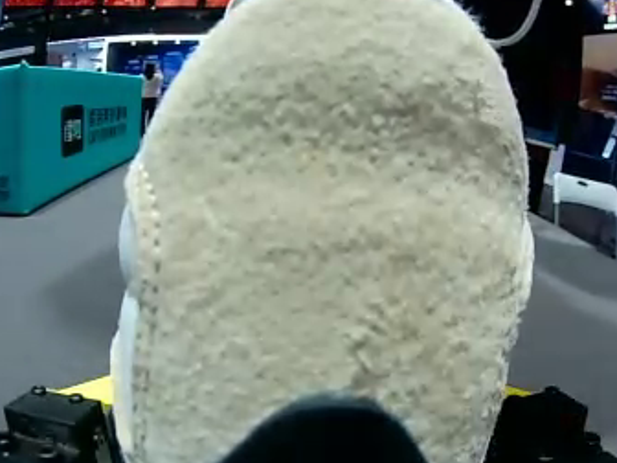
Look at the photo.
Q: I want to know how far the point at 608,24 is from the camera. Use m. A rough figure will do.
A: 3.2 m
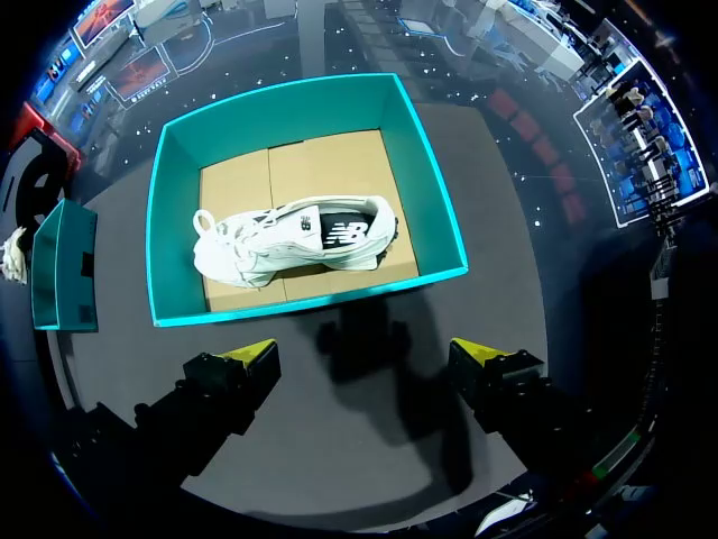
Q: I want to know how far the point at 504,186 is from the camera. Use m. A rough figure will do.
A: 0.4 m
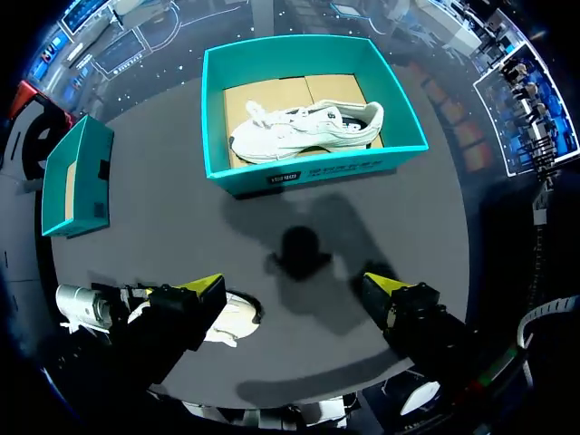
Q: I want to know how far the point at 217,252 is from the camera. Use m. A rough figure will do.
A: 0.4 m
